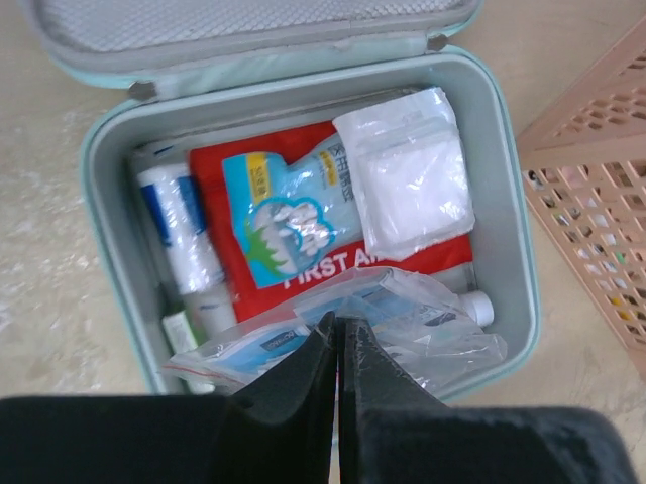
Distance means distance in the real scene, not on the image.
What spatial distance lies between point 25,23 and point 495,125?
11.90 inches

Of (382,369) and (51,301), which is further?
(51,301)

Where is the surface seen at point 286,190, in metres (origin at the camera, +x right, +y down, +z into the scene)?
(-0.023, -0.033, 0.283)

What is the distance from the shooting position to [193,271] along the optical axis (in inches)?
11.06

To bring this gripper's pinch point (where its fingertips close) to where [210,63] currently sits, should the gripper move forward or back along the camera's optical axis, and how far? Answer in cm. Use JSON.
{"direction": "forward", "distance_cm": 7.9}

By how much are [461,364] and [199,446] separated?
15.1 centimetres

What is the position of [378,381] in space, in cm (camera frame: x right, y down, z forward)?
(1.1, 2.8, 8.6)

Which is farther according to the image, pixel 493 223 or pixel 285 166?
pixel 493 223

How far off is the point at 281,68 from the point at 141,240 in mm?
136

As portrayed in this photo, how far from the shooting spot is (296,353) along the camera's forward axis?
105mm

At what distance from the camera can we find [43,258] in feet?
0.99

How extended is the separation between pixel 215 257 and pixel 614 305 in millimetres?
362

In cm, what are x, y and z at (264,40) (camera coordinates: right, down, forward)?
(-2.9, -10.3, 22.7)

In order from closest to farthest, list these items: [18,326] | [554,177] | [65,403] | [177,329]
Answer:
1. [65,403]
2. [177,329]
3. [18,326]
4. [554,177]

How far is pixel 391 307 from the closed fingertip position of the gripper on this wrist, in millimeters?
18

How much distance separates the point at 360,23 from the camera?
0.24 meters

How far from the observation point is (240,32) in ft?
0.75

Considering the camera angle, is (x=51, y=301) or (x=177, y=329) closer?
(x=177, y=329)

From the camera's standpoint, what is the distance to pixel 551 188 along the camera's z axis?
1.098 ft

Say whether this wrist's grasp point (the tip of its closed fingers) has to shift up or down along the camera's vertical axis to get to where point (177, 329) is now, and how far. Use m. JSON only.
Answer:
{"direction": "down", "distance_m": 0.028}

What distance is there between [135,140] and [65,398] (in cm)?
26.3

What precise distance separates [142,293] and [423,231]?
0.602 ft

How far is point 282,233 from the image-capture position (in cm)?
29.3

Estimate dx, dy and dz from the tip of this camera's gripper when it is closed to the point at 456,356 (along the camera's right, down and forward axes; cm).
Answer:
(4.3, 1.8, 1.5)

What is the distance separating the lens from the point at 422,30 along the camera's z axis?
0.824ft

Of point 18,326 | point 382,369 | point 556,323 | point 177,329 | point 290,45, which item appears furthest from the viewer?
point 556,323

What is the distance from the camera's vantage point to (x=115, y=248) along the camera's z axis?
23.2cm
